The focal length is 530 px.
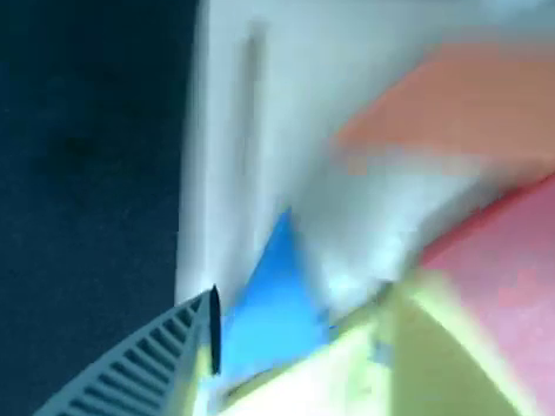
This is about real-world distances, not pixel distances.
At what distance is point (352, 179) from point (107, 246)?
0.233 ft

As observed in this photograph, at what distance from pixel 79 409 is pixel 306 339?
7.5 cm

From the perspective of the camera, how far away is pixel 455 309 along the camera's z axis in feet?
0.42

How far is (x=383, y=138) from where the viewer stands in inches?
4.76

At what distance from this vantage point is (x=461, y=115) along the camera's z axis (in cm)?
11.5

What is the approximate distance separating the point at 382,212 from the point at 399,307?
0.03 meters

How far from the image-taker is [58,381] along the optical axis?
180 mm

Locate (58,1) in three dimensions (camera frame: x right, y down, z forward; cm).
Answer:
(-5.1, -4.8, 12.3)

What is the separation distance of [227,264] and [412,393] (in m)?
0.07

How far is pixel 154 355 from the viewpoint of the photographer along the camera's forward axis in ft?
0.30

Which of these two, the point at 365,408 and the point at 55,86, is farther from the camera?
the point at 365,408

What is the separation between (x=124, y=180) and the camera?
138mm

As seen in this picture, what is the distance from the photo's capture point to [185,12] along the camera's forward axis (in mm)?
118

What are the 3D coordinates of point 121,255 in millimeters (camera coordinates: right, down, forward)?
(-44, 13, 149)

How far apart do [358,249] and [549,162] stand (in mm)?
46

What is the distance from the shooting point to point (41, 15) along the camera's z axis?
0.411ft

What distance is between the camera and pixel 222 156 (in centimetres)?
12.9

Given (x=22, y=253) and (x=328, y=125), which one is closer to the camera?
(x=328, y=125)

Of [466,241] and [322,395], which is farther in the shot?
[322,395]

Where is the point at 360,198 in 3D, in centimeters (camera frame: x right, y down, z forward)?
(2.0, -0.2, 12.8)

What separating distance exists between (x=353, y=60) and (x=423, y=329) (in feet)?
0.19
